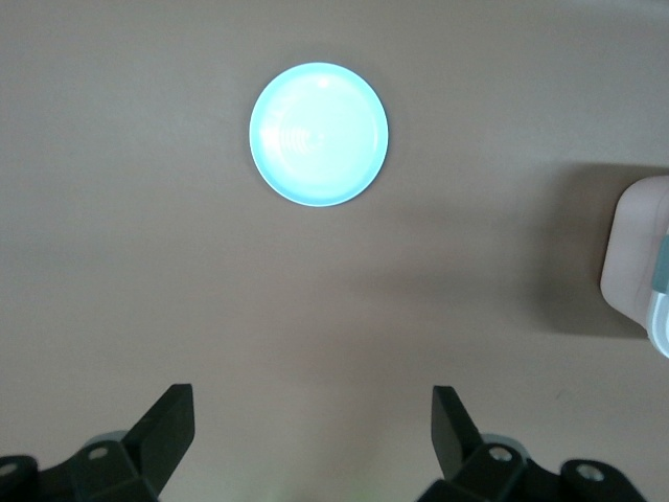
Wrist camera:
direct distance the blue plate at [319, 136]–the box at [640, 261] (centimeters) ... 43.9
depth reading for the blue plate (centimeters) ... 55.0
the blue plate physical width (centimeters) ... 18.6
